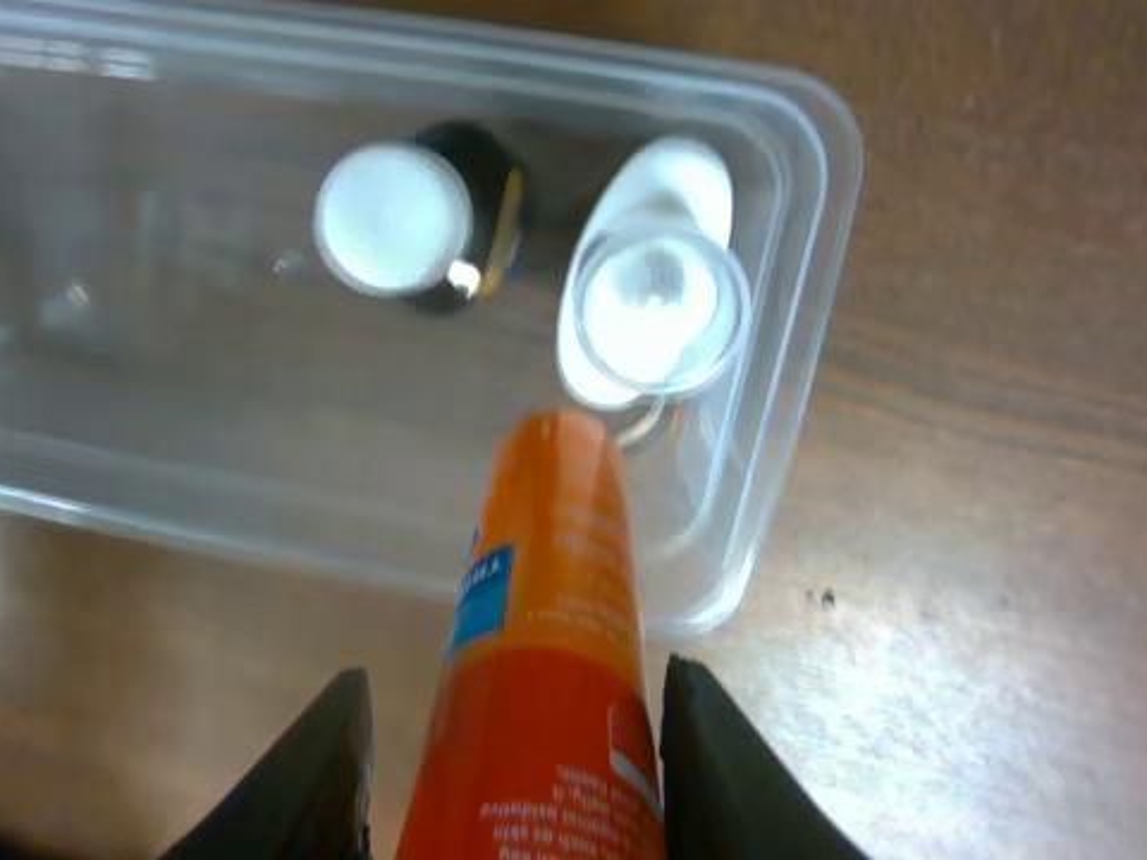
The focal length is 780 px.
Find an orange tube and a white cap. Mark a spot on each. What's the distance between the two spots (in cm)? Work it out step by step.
Orange tube: pixel (536, 775), depth ~ 7.4 cm
White cap: pixel (393, 199), depth ~ 15.9 cm
Offset across the image ~ 8.4 cm
Depth offset = 15.9 - 7.4 = 8.5 cm
Distance = sqrt(offset across the image**2 + depth offset**2) = sqrt(8.4**2 + 8.5**2) = 12.0 cm
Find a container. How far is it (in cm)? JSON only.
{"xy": [53, 335], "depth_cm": 31.1}
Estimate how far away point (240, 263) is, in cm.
29.0
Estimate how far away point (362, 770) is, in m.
0.09
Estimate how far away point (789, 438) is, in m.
0.28
